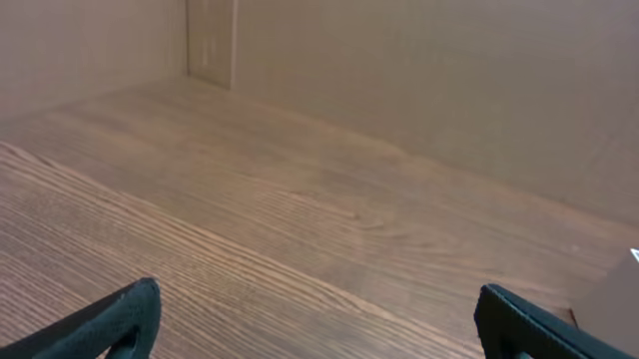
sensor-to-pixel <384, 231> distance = 15.6 inches.
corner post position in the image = <211, 41>
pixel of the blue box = No blue box in view.
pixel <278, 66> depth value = 25.1 inches.
